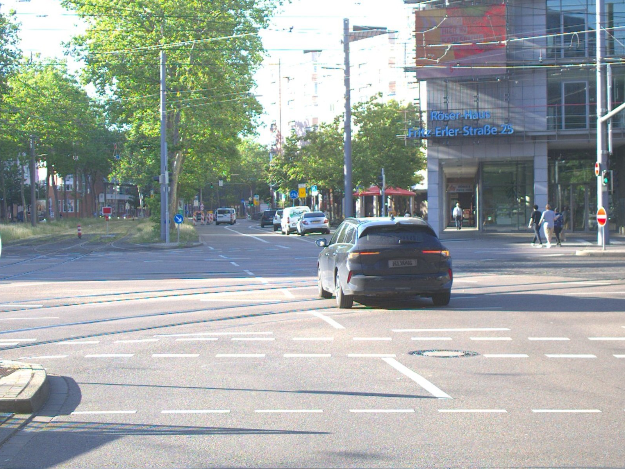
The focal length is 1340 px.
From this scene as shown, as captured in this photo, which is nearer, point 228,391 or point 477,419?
point 477,419

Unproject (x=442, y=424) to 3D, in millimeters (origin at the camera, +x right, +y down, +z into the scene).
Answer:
(955, 1380, 9825)

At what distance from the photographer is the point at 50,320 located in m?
19.4

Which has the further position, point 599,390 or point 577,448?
point 599,390

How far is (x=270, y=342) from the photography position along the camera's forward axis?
1585cm

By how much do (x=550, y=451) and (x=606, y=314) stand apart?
11.3m

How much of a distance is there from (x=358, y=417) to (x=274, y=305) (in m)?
12.3

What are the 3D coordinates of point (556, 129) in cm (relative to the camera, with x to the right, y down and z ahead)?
(1126, -482, 6188)

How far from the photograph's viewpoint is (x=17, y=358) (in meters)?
14.4

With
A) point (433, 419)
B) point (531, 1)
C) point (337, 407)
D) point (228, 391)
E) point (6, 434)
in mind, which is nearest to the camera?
point (6, 434)

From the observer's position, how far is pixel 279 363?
1374cm

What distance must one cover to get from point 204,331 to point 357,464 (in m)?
9.26

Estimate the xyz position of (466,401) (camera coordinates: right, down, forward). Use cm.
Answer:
(126, 136, 1098)

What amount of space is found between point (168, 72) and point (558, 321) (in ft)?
169

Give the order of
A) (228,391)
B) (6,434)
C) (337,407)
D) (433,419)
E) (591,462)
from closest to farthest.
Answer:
1. (591,462)
2. (6,434)
3. (433,419)
4. (337,407)
5. (228,391)

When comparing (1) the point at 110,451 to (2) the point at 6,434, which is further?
(2) the point at 6,434

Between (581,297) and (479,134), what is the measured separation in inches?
1592

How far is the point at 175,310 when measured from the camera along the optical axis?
20901 mm

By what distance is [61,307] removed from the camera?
21.7 metres

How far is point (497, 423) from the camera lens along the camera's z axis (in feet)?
32.1

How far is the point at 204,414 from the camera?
1023 cm

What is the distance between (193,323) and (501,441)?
10.2m

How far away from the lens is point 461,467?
821 cm
